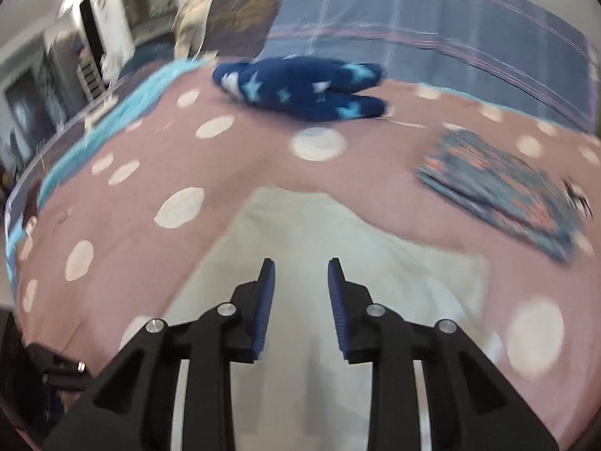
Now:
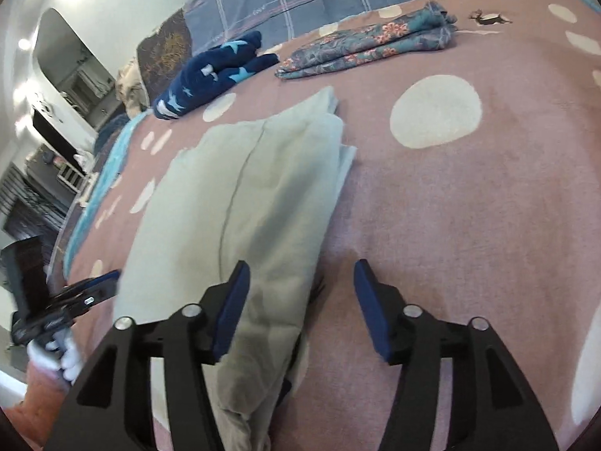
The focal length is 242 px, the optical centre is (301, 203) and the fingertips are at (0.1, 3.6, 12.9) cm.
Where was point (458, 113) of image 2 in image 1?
[546, 344]
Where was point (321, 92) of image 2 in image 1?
[477, 262]
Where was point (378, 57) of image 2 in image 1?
[519, 236]
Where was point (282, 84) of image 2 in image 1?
[419, 186]
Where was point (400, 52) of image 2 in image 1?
[536, 246]
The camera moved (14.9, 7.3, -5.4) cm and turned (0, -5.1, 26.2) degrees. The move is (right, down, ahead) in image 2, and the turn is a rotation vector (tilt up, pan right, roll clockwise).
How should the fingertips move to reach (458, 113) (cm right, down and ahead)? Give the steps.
Match in image 1: (546, 344)
Lens distortion: too large to triangulate
Depth by eye ≈ 11.8 cm
Right of the camera ≈ 9.7 cm
Down from the camera ≈ -5.6 cm
From the fingertips = (right, down, depth) - fingertips = (9.7, -5.6, 11.8) - (0.1, 3.6, 12.9) = (9.6, -9.2, -1.1) cm
Between the fingers? no
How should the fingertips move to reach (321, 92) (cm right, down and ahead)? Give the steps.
Match in image 1: (477, 262)
Lens distortion: too large to triangulate
Depth by eye ≈ 19.6 cm
Right of the camera ≈ 1.8 cm
Down from the camera ≈ -9.7 cm
From the fingertips = (right, down, depth) - fingertips = (1.8, -9.7, 19.6) - (0.1, 3.6, 12.9) = (1.7, -13.3, 6.7) cm
Between the fingers? no
